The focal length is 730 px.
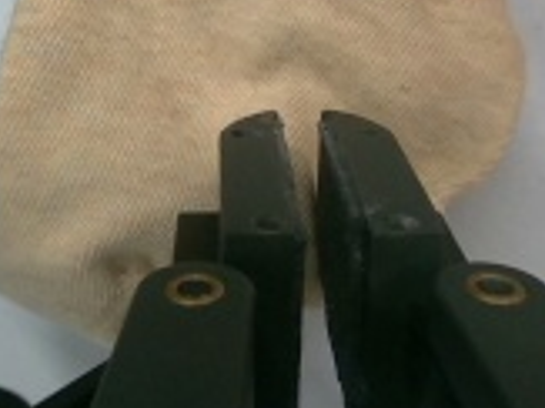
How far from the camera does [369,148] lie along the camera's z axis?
0.313ft

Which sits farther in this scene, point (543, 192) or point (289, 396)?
point (543, 192)

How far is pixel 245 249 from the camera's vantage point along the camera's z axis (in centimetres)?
7.9

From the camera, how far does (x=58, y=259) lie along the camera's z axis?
10.7 cm

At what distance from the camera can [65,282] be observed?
0.108m

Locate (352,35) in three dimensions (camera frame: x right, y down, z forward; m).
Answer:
(0.013, -0.029, 0.121)

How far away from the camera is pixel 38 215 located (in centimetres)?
10.9

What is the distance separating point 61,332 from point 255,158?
0.072m

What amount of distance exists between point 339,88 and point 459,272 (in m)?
0.052

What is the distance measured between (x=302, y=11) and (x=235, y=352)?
2.91 inches

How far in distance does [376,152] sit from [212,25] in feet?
0.141

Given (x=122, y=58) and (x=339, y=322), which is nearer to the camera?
(x=339, y=322)

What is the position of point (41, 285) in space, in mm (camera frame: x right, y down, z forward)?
(-35, 12, 109)

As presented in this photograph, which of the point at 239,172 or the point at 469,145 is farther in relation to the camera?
the point at 469,145

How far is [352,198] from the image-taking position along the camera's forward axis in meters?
0.084

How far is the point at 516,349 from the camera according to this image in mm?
64

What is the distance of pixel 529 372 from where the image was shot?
6.1 centimetres

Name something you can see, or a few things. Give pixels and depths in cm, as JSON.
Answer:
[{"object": "beige sock", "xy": [239, 71], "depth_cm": 11.9}]
